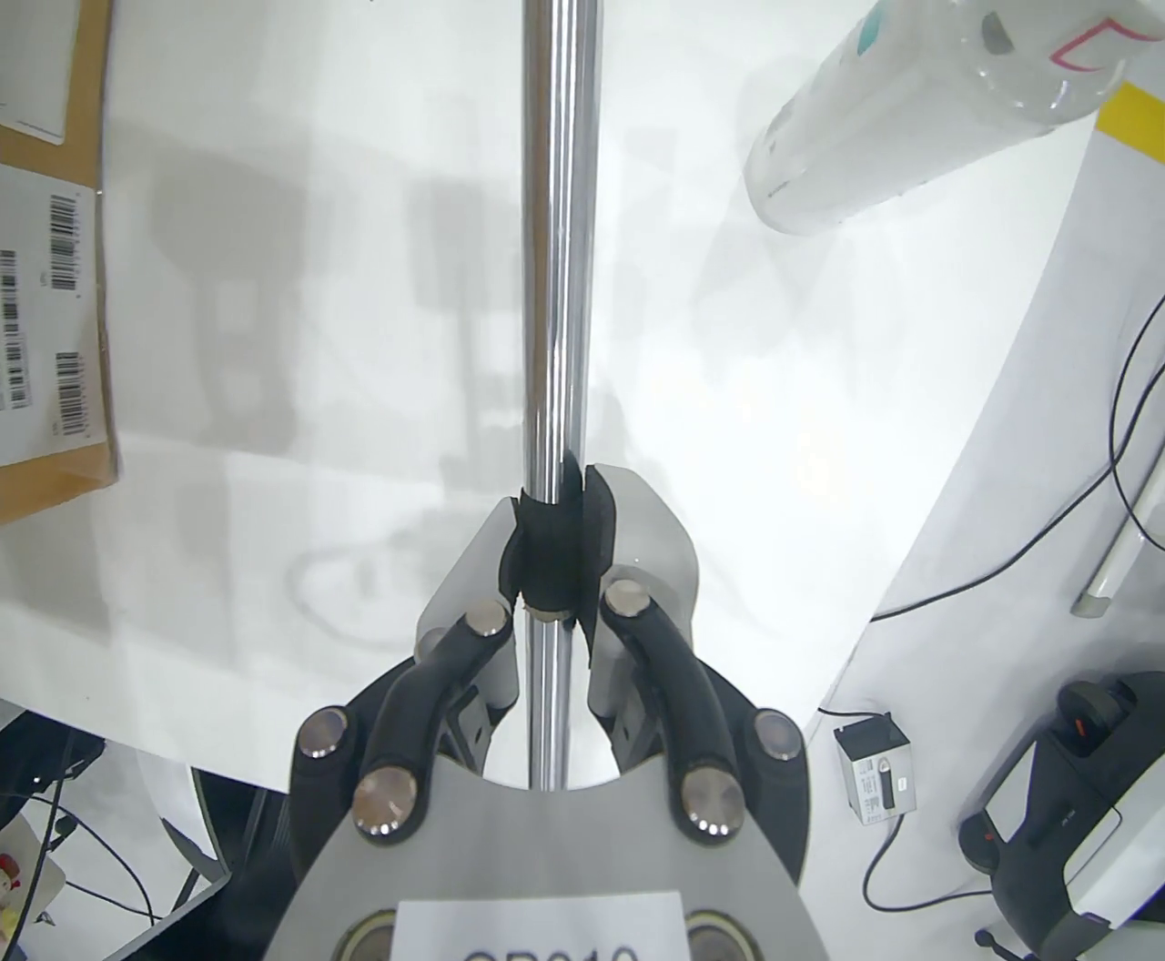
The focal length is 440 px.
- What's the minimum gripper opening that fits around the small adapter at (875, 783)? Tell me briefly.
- Something like 5.5 inches.
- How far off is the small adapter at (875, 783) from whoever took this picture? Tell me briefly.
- Roughly 33.2 inches.
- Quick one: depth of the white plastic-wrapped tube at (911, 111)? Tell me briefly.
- Looks like 3.0 inches.
